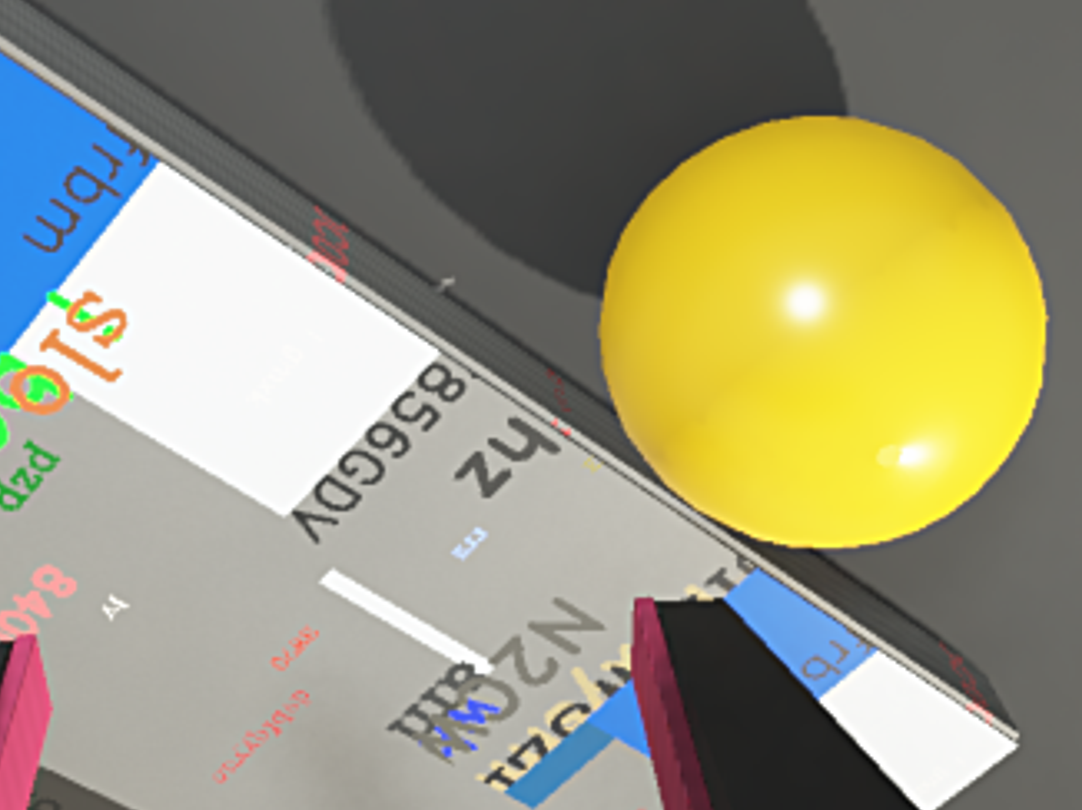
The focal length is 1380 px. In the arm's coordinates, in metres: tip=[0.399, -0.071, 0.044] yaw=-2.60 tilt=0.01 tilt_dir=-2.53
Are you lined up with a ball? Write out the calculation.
Ball: at (824, 333)
Going straight down, the gripper lands at: (339, 320)
Offset right in the picture: about 0.042 m
Offset up in the picture: about 0.012 m
Picture right, in the arm's axes = (cos(yaw), sin(yaw)) = (cos(-2.60), sin(-2.60)) = (-0.857, -0.516)
Picture up, in the arm's axes = (-sin(yaw), cos(yaw)) = (0.516, -0.857)
Move = offset right * picture right + offset up * picture up = 0.042 * (-0.857, -0.516) + 0.012 * (0.516, -0.857) = (-0.030, -0.032) m
Goal = tip + move = (0.399, -0.071) + (-0.030, -0.032) = (0.369, -0.103) m
Distance to move = sqrt((-0.030)^2 + (-0.032)^2) = 0.044 m
Lined up (within 0.02 m)? 0.044 >= 0.02, so no
